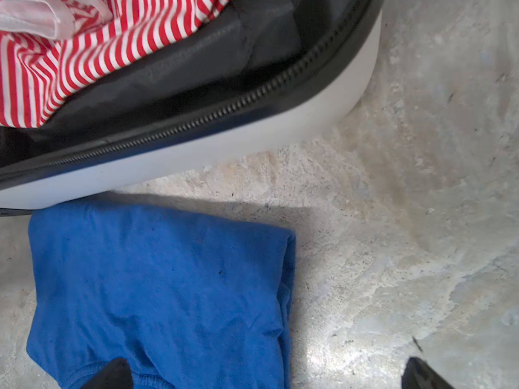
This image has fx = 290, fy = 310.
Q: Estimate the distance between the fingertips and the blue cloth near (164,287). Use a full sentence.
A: The distance separating the blue cloth near (164,287) from the fingertips is 13.6 cm.
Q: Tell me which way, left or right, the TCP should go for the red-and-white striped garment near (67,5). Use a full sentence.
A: Compared with the jaws, the red-and-white striped garment near (67,5) is off to the left.
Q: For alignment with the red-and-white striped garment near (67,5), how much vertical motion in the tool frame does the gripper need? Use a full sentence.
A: The up/down offset of the red-and-white striped garment near (67,5) from the tool axis, in the gripper's frame, is 12.0 cm up.
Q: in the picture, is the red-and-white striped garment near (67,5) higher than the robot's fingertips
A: Yes.
